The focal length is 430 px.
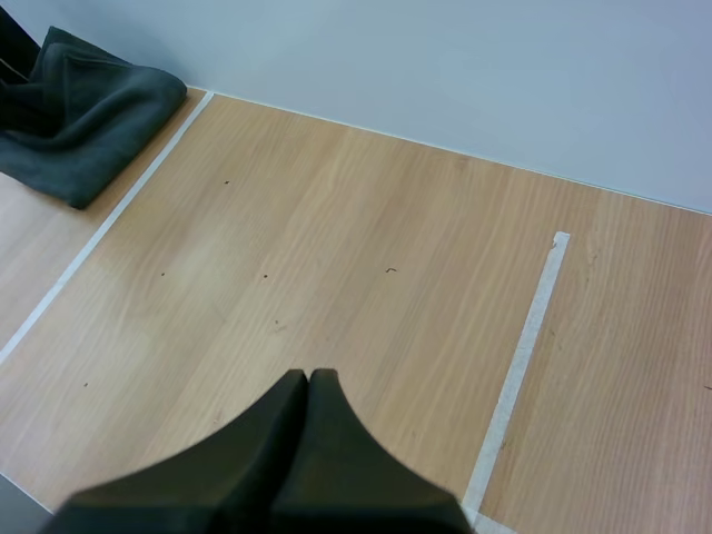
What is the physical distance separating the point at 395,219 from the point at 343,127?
0.463 feet

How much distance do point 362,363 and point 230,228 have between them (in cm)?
20.1

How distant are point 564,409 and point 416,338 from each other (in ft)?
0.402

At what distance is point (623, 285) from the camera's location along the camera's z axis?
354 mm

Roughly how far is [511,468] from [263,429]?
0.285 meters

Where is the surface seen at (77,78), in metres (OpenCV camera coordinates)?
(-0.347, -0.238, 0.526)

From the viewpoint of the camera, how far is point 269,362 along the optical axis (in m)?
0.372

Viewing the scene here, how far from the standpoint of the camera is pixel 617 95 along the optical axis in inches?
12.21

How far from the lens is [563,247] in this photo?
14.86 inches

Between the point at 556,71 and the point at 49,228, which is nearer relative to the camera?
the point at 556,71

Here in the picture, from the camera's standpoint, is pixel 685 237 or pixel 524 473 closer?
pixel 524 473

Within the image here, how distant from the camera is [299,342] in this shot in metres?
0.377

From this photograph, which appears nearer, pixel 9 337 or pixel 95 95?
pixel 9 337

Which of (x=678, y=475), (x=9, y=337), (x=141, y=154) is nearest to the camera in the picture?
(x=678, y=475)

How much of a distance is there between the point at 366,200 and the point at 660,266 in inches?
10.41

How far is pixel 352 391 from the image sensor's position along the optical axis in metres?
0.350

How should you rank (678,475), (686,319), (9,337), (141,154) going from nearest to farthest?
1. (678,475)
2. (686,319)
3. (9,337)
4. (141,154)

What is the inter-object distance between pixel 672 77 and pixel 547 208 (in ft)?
0.456

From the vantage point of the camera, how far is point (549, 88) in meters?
0.331

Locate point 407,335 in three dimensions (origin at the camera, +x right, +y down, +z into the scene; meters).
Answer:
(0.041, 0.054, 0.364)

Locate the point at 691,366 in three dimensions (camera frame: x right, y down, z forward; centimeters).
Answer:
(24.8, 7.1, 31.8)

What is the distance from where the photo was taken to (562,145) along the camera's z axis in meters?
0.374

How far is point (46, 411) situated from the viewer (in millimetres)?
384
